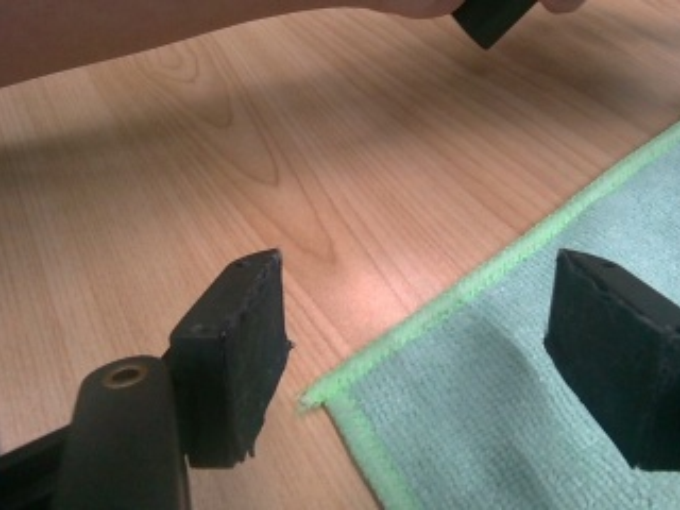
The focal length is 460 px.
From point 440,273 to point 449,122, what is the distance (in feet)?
0.233

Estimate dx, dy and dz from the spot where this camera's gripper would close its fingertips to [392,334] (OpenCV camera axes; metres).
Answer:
(-0.003, 0.014, 0.020)

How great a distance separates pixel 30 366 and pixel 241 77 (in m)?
0.137

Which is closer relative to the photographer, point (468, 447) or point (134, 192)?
point (468, 447)

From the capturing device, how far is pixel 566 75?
0.629ft

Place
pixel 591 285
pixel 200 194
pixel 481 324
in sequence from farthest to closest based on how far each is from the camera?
1. pixel 200 194
2. pixel 481 324
3. pixel 591 285

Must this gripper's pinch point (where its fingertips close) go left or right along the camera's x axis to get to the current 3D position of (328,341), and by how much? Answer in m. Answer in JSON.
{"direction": "left", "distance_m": 0.021}

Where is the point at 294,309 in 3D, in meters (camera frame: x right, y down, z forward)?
(-0.013, 0.016, 0.139)

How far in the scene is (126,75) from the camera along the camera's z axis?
214 mm

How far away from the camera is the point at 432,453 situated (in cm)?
11.2

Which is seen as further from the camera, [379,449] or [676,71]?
[676,71]

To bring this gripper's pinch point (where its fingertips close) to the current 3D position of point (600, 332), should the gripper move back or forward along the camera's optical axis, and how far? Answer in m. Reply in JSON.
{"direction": "back", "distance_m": 0.032}

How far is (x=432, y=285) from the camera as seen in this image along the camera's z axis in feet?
0.455

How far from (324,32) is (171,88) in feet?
0.249

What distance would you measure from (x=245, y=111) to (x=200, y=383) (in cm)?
14.8

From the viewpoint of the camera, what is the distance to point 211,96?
0.200m

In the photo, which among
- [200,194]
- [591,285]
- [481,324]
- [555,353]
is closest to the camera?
[591,285]

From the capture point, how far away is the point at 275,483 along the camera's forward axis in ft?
0.367

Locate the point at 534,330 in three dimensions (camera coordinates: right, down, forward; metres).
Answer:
(0.056, 0.022, 0.128)

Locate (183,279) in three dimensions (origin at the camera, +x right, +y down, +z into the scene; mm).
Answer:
(-48, 8, 148)

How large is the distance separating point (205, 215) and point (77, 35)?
2.57 inches

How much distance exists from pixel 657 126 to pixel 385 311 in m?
0.134

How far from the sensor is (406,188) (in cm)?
16.2

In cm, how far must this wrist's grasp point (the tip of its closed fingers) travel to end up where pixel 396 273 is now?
3.1

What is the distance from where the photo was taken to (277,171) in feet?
0.564

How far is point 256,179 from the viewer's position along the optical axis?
170mm

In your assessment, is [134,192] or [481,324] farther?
[134,192]
